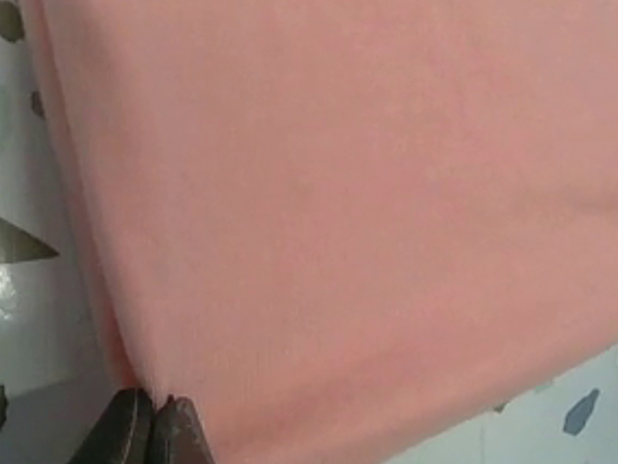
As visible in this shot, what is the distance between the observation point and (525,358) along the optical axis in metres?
0.208

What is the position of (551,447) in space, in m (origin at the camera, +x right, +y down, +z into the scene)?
(0.074, 0.066, 0.268)

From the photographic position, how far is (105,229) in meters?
0.138

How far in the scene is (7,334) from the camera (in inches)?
5.66

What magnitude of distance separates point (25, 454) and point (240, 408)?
0.041 meters

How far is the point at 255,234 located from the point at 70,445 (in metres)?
0.053

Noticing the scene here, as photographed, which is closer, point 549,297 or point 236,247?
point 236,247

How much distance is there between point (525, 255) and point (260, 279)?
75mm

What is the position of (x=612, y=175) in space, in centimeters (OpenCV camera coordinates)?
(7.4, -1.4, 22.1)

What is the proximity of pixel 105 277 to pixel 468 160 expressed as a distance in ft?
0.281

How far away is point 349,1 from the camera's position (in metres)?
0.164

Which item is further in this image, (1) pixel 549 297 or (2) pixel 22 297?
(1) pixel 549 297

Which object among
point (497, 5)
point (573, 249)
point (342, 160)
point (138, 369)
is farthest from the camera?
point (573, 249)

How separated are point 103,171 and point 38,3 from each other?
0.029 metres

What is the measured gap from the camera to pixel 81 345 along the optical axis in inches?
6.06

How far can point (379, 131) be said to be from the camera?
17.2 cm

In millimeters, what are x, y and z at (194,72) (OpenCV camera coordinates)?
(-20, -27, 144)

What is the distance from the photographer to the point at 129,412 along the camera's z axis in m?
0.124

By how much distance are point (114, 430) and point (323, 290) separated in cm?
6.0

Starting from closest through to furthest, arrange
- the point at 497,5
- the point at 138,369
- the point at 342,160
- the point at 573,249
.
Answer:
the point at 138,369, the point at 342,160, the point at 497,5, the point at 573,249

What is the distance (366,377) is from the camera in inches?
6.84

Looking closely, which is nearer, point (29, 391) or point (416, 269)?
point (29, 391)

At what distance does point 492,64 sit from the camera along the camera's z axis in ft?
0.630
